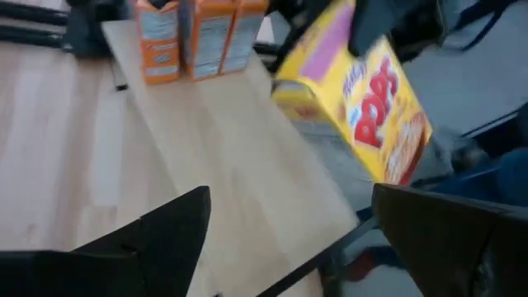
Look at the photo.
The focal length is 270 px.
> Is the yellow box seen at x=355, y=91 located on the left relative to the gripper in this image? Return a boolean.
false
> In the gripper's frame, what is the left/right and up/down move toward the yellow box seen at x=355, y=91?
right 4.7 cm, then up 3.2 cm
